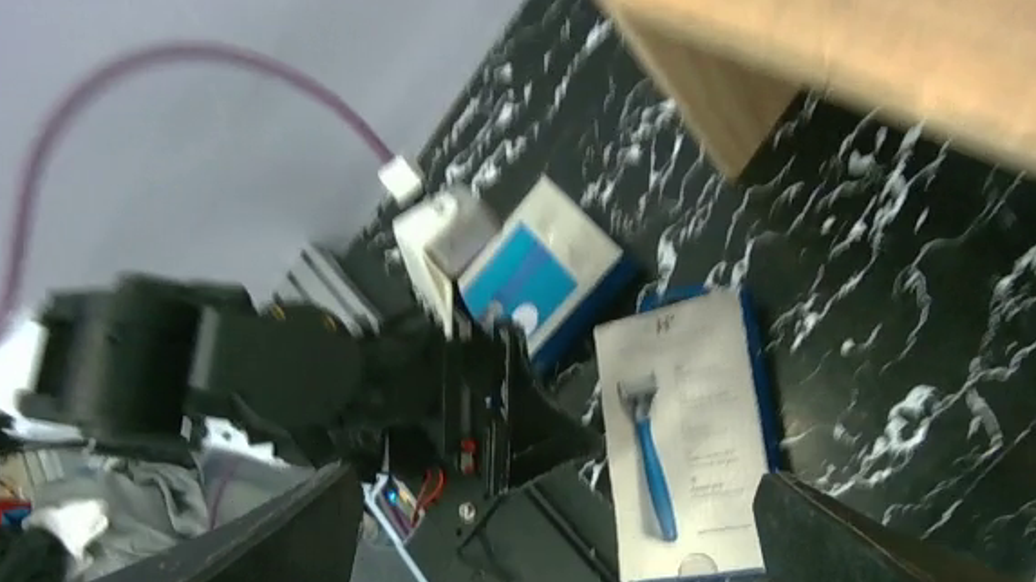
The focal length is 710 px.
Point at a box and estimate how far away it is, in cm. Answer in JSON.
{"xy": [689, 422], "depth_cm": 47.8}
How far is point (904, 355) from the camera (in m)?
0.449
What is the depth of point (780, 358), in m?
0.491
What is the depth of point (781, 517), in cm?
13.1
